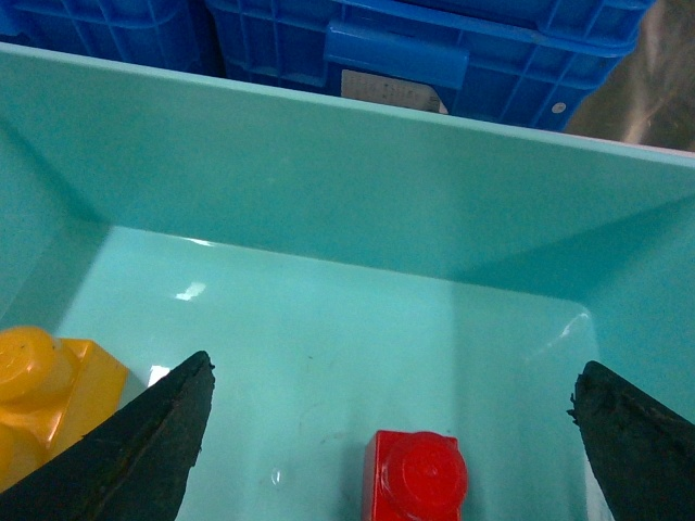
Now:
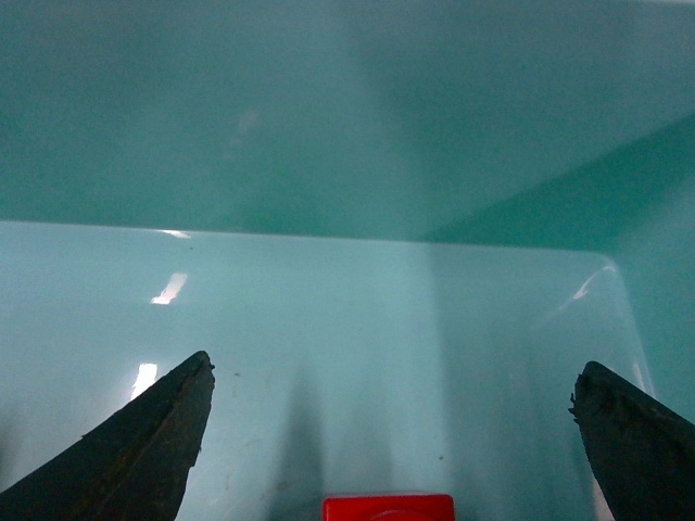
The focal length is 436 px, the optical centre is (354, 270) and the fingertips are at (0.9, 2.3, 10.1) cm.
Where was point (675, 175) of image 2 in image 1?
[632, 250]
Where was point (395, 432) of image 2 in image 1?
[418, 410]
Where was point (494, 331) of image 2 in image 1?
[496, 351]
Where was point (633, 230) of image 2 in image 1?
[602, 288]
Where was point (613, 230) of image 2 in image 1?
[588, 287]
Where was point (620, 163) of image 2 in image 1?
[593, 240]
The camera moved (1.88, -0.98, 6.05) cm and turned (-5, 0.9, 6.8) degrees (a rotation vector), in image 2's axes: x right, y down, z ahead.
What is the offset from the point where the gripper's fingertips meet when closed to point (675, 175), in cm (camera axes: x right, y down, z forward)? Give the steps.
In image 1: (632, 250)
Lens distortion: small
Without the rotation = (632, 250) rotated by (5, -0.9, -6.8) degrees = (619, 180)
Shift in x = 619 - 675 = -56 px
Pixels from centre = 619 - 354 = 265 px
Depth = (focal length * move right - pixels from centre * move ahead) / shift = (436 * 1.88 - 265 * 6.05) / (-56) = (819.68 - 1603.25) / (-56) = -783.57 / (-56) = 14.0 cm
Right of the camera ~ 10.5 cm
Down from the camera ~ -3.1 cm
Offset = (right, down, depth) - fingertips = (10.5, -3.1, 14.0) - (0.9, 2.3, 10.1) = (9.6, -5.4, 3.9) cm
Between the fingers? no
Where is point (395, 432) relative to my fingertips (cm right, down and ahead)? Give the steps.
In image 1: (418, 410)
Lens distortion: small
Without the rotation = (418, 410) rotated by (5, -0.9, -6.8) degrees = (423, 361)
Shift in y = 361 - 432 = -71 px
Pixels from centre = 361 - 270 = 91 px
Depth = (focal length * move down - pixels from centre * move ahead) / shift = (436 * (-0.98) - 91 * 6.05) / (-71) = (-427.28 - 550.55) / (-71) = -977.83 / (-71) = 13.8 cm
Right of the camera = (x - centre x) * depth / focal length = (395 - 354) * 13.8 / 436 = 1.3 cm
Down from the camera = (y - centre y) * depth / focal length = (432 - 270) * 13.8 / 436 = 5.1 cm
Offset = (right, down, depth) - fingertips = (1.3, 5.1, 13.8) - (0.9, 2.3, 10.1) = (0.4, 2.8, 3.7) cm
Between the fingers? no
